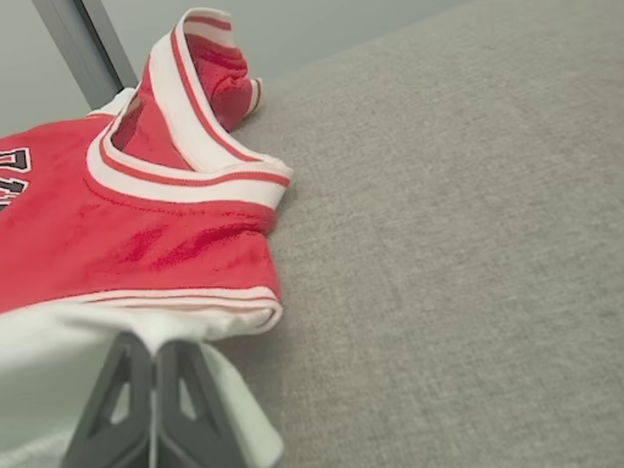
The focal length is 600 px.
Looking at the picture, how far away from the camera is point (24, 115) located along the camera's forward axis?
661mm

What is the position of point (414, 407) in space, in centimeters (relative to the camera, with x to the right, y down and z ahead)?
(2.4, 4.3, 15.6)

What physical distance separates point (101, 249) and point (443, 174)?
0.402ft

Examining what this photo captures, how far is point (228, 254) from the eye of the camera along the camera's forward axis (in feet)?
0.671

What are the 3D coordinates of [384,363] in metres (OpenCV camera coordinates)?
(0.018, 0.035, 0.169)

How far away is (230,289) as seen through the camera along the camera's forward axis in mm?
183

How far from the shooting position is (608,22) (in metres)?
0.294

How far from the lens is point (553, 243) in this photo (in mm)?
191

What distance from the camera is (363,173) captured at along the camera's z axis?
0.798 feet

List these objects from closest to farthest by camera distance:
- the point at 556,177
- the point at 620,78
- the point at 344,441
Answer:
the point at 344,441, the point at 556,177, the point at 620,78

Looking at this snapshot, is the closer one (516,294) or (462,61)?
(516,294)

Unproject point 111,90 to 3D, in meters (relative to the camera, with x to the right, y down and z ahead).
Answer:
(-0.227, -0.167, 0.673)

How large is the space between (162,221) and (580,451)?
5.65 inches

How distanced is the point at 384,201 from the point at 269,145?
0.081m

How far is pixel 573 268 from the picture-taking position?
182 mm

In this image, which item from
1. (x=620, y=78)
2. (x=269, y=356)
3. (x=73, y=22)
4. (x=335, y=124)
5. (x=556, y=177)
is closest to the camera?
(x=269, y=356)

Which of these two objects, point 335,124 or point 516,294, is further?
point 335,124

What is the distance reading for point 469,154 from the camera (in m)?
0.236

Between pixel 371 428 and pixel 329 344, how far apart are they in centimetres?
3.0

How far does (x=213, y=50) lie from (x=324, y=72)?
2.93 inches

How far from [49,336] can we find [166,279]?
2.81 inches

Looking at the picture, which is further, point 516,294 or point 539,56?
point 539,56

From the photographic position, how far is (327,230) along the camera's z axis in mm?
219
